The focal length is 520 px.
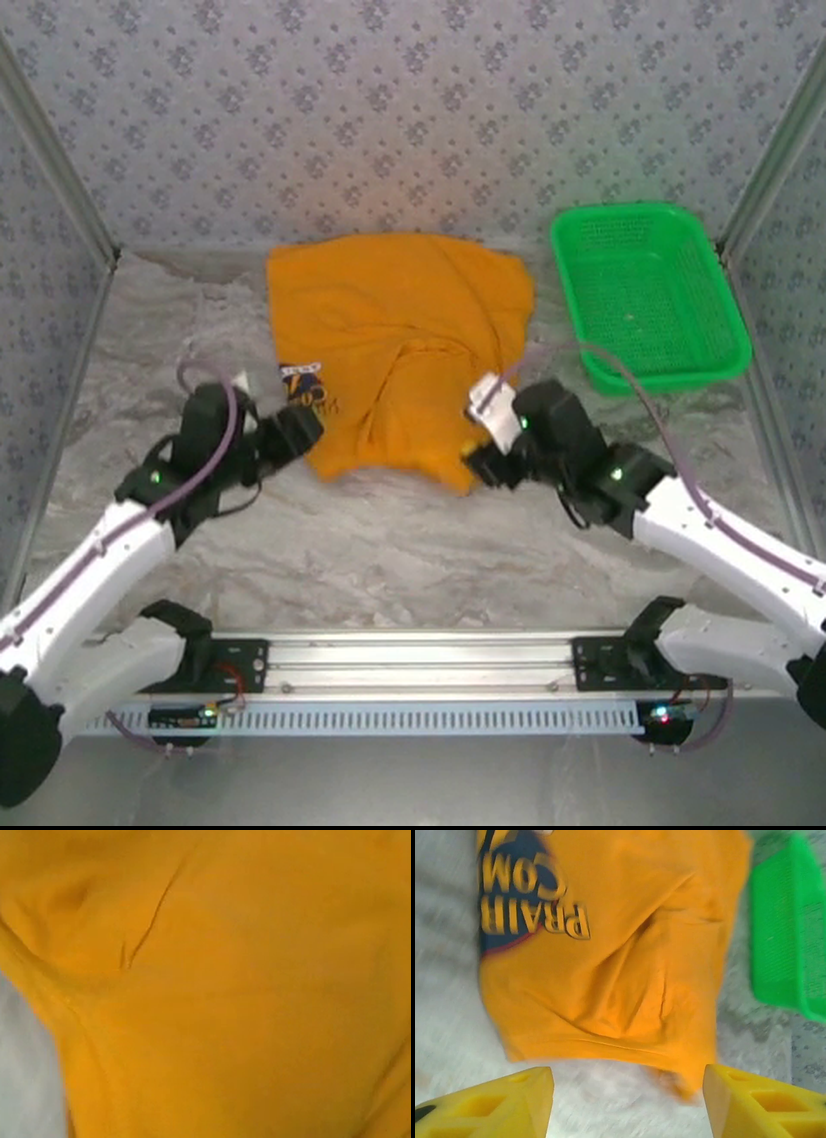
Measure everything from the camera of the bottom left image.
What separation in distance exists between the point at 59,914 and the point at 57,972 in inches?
1.75

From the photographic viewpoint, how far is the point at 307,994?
0.238 metres

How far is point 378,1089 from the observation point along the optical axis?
250mm

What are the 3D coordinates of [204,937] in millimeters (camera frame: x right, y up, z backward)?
(0, 21, -243)

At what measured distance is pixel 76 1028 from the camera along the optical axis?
0.220 meters

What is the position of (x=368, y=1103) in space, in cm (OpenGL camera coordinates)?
(7.9, -5.8, -24.4)

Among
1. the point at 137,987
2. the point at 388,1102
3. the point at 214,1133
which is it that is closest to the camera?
the point at 214,1133

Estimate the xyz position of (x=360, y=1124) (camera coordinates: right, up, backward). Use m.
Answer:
(0.075, -0.068, -0.245)

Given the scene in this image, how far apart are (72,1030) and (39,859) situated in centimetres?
11.4

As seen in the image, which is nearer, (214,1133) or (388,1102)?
(214,1133)

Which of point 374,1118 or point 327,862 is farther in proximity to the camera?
point 327,862

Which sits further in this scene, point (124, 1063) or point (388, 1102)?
point (388, 1102)

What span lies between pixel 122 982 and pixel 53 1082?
0.232ft

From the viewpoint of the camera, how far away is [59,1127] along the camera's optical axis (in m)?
0.253

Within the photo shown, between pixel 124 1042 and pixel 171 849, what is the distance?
124 millimetres

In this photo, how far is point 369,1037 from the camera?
0.245 metres

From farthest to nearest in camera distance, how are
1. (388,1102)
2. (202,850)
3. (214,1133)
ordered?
1. (202,850)
2. (388,1102)
3. (214,1133)

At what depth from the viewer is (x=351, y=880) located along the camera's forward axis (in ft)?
0.945

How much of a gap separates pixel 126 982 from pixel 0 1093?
0.290 feet

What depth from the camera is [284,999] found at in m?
0.233

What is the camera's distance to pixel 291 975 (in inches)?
9.39

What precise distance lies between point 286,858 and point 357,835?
6.0cm

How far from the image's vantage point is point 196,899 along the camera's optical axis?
10.02 inches
